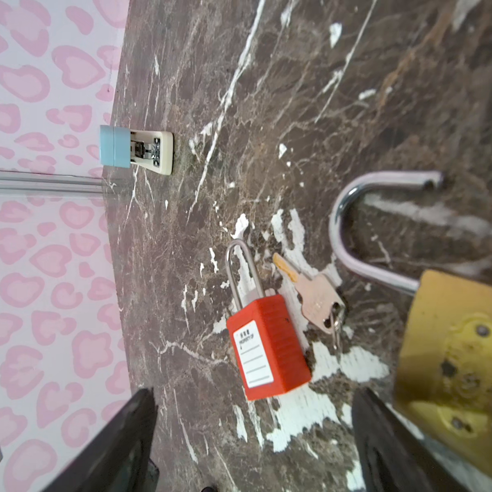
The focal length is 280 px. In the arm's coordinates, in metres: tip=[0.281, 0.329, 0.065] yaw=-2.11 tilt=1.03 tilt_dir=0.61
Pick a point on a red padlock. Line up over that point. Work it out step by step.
Red padlock: pixel (270, 357)
Where the gripper would land: (348, 358)
Error right in the image ~ -0.030 m
Error up in the image ~ -0.006 m
Image right, in the arm's axes = (cos(yaw), sin(yaw)) = (cos(-2.11), sin(-2.11)) = (-0.513, -0.858)
Image up, in the arm's axes = (-sin(yaw), cos(yaw)) = (0.858, -0.513)
Move = error right * image right + error up * image up = -0.030 * (-0.513, -0.858) + (-0.006) * (0.858, -0.513) = (0.010, 0.029) m
New position = tip + move = (0.281, 0.329) + (0.010, 0.029) = (0.291, 0.358) m
Length of the move = sqrt(0.010**2 + 0.029**2) = 0.031 m
Lined up already (within 0.02 m)? 0.031 >= 0.02, so no
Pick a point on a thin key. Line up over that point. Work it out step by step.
Thin key: pixel (322, 304)
Where the gripper would land: (348, 358)
Error right in the image ~ -0.015 m
Error up in the image ~ 0.019 m
Image right, in the arm's axes = (cos(yaw), sin(yaw)) = (cos(-2.11), sin(-2.11)) = (-0.513, -0.858)
Image up, in the arm's axes = (-sin(yaw), cos(yaw)) = (0.858, -0.513)
Move = error right * image right + error up * image up = -0.015 * (-0.513, -0.858) + 0.019 * (0.858, -0.513) = (0.024, 0.003) m
New position = tip + move = (0.281, 0.329) + (0.024, 0.003) = (0.305, 0.332) m
Length of the move = sqrt(0.024**2 + 0.003**2) = 0.024 m
Lined up already (within 0.02 m)? 0.024 >= 0.02, so no
